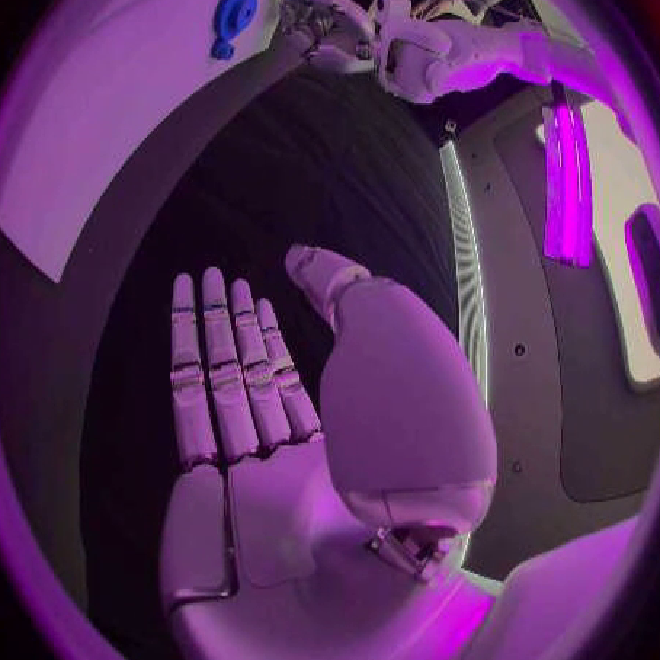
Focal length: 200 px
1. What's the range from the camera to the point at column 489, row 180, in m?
1.21
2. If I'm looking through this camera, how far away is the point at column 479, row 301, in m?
1.22
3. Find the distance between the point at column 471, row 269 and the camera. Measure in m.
1.29
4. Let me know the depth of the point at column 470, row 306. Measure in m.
1.22
